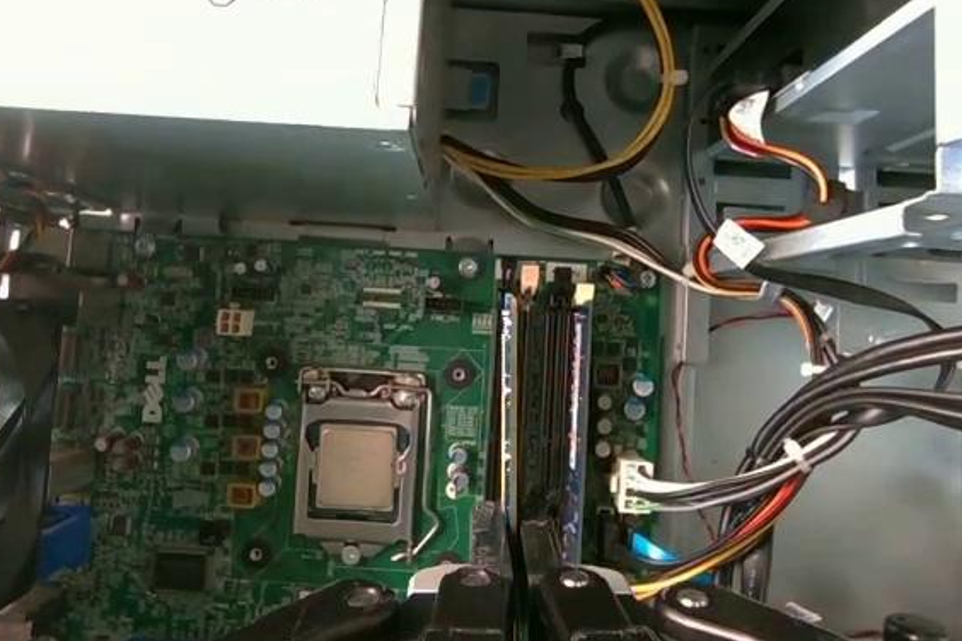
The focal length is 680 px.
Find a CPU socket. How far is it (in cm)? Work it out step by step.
Pixel: (360, 415)
Edges: (358, 547), (365, 370)
Apparent span = √((365 − 358)² + (547 − 370)²) = 177 px
Actual span ≈ 6.8 cm
Depth = focal length × actual span / apparent span = 680 × 6.8 / 177 = 26.1 cm
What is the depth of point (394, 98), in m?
0.135
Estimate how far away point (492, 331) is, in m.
0.269
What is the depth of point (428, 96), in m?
0.173
